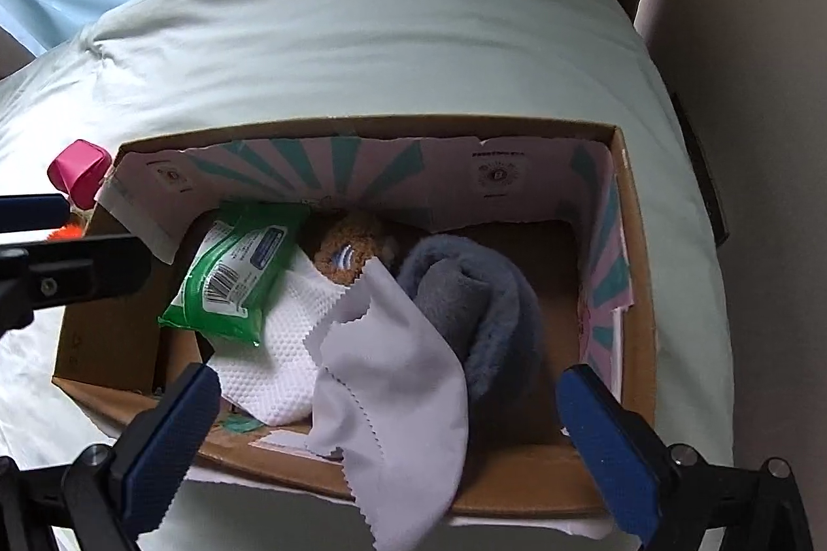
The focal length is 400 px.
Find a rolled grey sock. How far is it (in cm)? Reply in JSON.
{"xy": [470, 305], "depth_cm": 15.8}
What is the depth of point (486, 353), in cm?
15.2
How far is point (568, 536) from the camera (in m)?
0.167
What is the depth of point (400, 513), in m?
0.114
